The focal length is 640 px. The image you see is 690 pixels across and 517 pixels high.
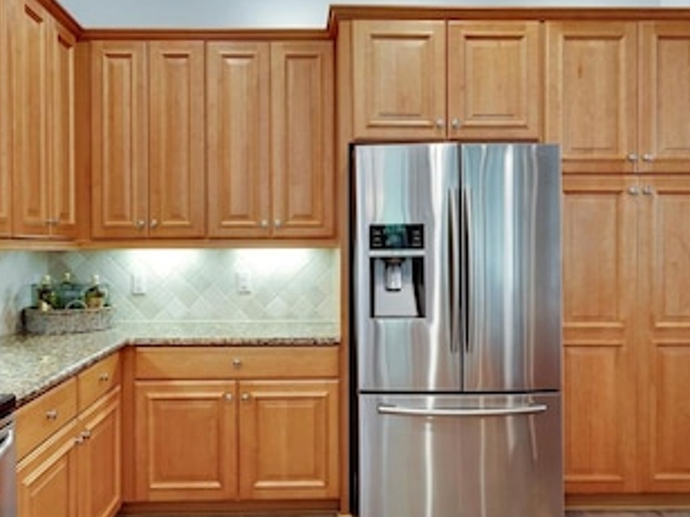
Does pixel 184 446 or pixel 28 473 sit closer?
pixel 28 473

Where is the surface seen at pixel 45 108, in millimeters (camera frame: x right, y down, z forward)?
(-1351, -678, 2805)

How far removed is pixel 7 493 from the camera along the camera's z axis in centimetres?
173

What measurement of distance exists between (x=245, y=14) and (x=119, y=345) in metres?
1.96

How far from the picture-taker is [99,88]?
10.7 feet

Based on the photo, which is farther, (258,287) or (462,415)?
(258,287)

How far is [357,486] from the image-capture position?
3141 mm

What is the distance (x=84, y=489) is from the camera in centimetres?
252

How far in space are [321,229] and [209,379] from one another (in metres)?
0.94

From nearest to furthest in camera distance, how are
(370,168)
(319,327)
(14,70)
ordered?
(14,70) < (370,168) < (319,327)

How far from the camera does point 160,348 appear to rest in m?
3.09

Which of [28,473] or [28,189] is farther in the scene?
[28,189]

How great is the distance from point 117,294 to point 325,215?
1.28m

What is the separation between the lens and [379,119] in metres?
3.07

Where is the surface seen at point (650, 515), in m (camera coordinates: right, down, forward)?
(1.50, 1.26, 3.32)

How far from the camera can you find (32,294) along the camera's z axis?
335 cm

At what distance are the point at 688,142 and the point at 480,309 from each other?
1380 mm

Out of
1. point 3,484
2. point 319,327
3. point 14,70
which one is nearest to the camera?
point 3,484

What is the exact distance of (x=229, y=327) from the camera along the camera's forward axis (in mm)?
3479

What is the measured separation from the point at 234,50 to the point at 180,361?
161 cm

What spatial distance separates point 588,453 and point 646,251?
40.7 inches

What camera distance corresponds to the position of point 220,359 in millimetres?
3119

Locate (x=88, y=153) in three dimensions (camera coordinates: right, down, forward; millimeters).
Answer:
(-1334, -548, 3248)
